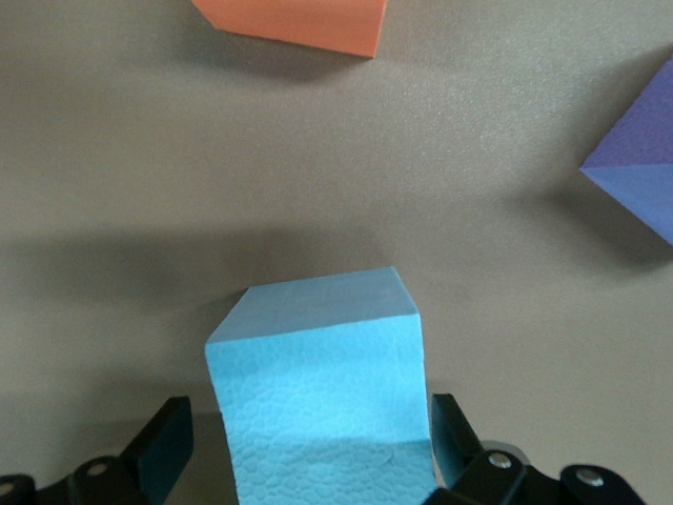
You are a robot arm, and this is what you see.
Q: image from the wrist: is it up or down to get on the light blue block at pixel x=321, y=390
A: up
